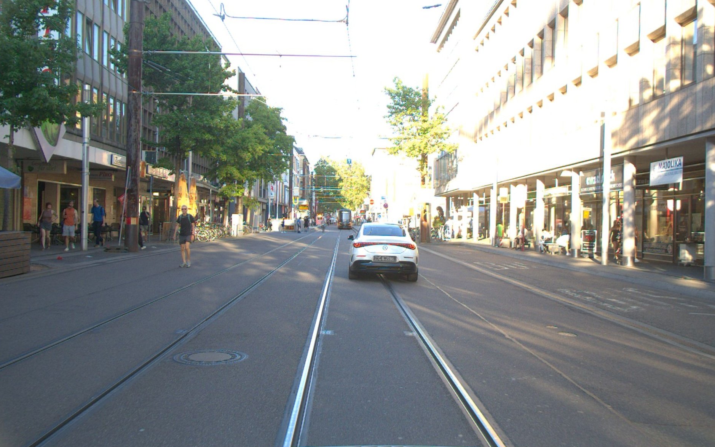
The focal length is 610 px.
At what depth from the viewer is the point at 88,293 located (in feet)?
40.1

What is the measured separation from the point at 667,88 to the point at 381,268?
36.4ft

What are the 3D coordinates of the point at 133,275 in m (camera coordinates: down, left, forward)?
(1.25, 5.66, 15.58)

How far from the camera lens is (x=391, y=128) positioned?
4538 cm

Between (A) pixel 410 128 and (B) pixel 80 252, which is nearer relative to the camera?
(B) pixel 80 252

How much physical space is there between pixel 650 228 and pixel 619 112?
24.4ft

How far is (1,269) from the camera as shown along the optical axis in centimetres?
1381

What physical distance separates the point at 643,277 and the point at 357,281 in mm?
7814

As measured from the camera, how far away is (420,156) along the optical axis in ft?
152

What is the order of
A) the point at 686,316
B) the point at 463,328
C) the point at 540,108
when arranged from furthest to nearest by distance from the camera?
the point at 540,108, the point at 686,316, the point at 463,328

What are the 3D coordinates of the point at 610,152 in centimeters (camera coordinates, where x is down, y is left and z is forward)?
(-246, -926, 2246)

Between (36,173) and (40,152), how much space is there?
19.6 feet

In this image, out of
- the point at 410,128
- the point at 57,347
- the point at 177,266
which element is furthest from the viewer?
the point at 410,128

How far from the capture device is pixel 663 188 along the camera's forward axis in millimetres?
24234

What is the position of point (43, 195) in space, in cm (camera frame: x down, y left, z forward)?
(-118, 1416, 2785)

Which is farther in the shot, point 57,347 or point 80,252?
point 80,252

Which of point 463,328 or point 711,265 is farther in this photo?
point 711,265

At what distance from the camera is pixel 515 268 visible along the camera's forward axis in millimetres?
21686

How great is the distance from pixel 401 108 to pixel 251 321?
3898 cm

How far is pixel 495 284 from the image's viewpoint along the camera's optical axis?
16336 millimetres

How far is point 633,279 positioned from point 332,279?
836 cm

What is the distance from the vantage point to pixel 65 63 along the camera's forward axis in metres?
16.7

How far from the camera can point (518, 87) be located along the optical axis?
35794 millimetres
